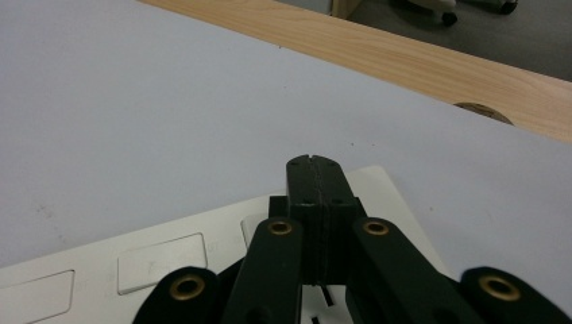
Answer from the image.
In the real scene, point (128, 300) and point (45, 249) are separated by 6.7 cm, point to point.
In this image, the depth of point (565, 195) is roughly 14.3 cm.
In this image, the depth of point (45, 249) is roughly 12.8 cm.
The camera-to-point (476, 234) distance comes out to 13.1 cm.
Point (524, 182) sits 14.7 cm from the camera.
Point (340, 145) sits 16.2 cm from the camera.
